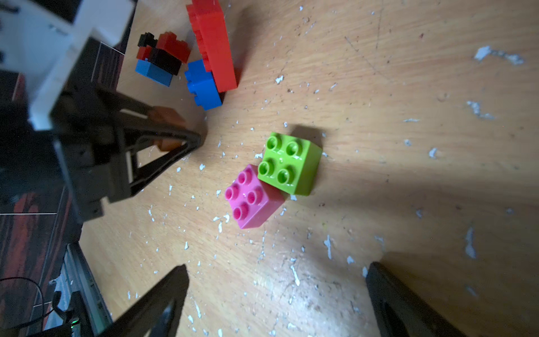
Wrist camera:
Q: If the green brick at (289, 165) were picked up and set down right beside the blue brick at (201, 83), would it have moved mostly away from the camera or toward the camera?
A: away from the camera
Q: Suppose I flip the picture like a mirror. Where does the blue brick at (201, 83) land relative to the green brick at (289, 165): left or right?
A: right
